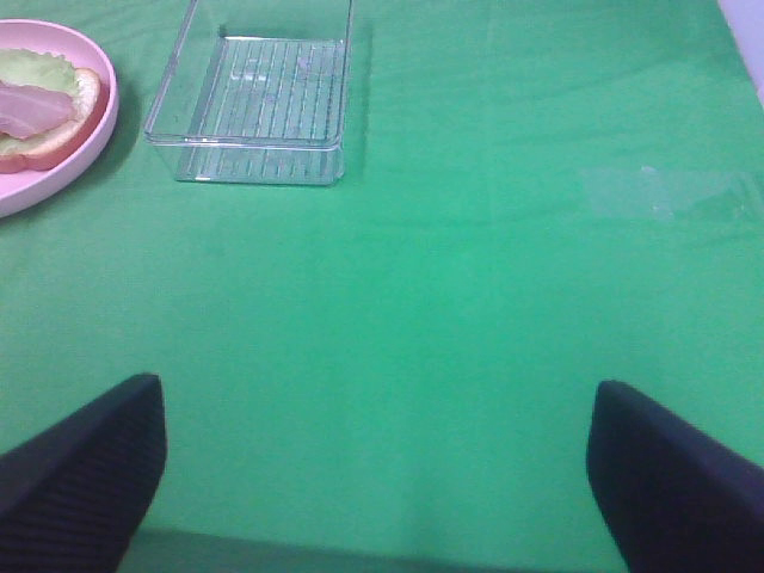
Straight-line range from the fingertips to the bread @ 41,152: 15.6 inches.
